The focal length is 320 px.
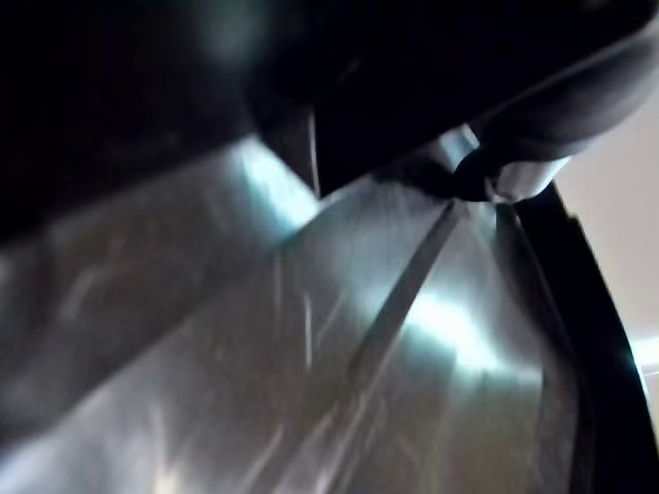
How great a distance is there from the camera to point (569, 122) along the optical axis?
0.064 metres

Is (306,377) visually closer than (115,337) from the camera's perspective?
No

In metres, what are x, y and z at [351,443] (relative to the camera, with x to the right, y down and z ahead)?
(0.003, 0.042, 0.076)

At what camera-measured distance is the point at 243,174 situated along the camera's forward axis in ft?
0.228

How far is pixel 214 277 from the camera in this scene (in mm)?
61

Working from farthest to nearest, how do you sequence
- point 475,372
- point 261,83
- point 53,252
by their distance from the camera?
point 475,372
point 261,83
point 53,252

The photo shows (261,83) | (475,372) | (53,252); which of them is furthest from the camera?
(475,372)

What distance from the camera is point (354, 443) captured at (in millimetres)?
77

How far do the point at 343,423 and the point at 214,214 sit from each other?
55mm

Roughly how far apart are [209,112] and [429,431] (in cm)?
10.5

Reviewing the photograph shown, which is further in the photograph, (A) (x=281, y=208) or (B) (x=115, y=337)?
(A) (x=281, y=208)

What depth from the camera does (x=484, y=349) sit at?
0.128 metres

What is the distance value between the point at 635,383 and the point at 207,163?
0.787 ft

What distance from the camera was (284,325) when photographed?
0.230 ft

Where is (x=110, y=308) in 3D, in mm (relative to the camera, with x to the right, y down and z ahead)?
(-34, 7, 49)

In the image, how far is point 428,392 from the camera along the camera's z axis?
0.333 feet

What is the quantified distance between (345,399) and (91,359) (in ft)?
0.170

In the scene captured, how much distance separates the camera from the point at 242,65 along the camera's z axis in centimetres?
6.5

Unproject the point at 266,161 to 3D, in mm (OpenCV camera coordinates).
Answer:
(-16, -24, 74)

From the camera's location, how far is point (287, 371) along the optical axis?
0.068m

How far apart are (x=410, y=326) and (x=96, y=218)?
8.3 cm

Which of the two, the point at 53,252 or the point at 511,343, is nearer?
the point at 53,252
